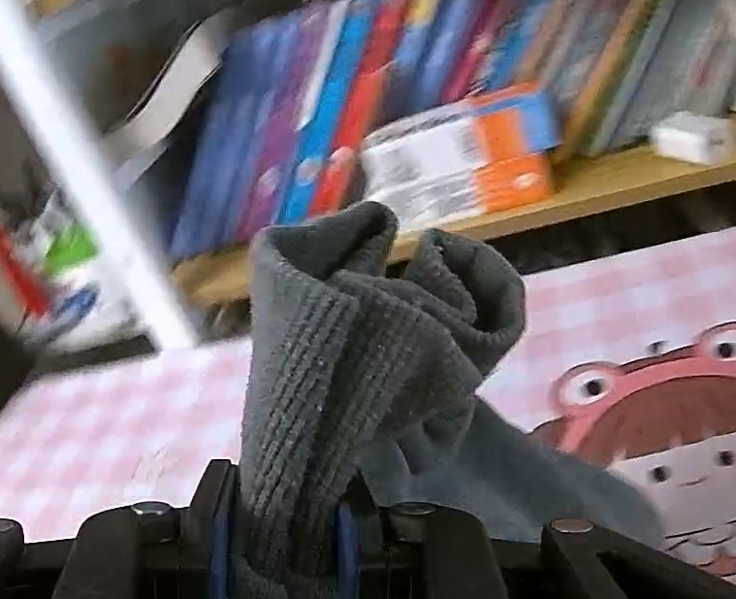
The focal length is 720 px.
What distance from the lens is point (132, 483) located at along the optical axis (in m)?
0.494

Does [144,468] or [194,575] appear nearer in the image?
[194,575]

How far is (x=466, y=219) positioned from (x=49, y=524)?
39.5 centimetres

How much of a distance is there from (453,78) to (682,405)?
0.320 meters

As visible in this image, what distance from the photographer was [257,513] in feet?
0.359

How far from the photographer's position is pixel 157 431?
1.774ft

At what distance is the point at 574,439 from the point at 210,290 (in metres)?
0.364

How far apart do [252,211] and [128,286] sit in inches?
5.23

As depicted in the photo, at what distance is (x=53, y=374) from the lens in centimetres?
72.0

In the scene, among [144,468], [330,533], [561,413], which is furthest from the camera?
[144,468]

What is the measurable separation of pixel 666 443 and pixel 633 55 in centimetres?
32.2

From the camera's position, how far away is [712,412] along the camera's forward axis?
0.367 m

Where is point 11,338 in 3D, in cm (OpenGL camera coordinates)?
(-38.4, -4.2, -71.7)

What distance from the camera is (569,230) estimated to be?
0.604 meters

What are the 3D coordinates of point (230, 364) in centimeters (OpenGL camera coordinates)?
(-11.3, -5.4, -59.0)

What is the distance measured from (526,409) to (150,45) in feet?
1.919

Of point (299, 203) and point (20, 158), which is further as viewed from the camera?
point (20, 158)

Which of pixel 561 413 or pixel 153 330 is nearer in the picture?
pixel 561 413

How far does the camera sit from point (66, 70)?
586 millimetres

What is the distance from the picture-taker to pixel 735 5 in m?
0.499

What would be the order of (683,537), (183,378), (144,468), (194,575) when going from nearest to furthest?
(194,575) → (683,537) → (144,468) → (183,378)

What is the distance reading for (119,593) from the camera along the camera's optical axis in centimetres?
6.9

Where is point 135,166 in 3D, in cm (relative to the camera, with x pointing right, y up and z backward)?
(-20.2, 11.7, -60.5)
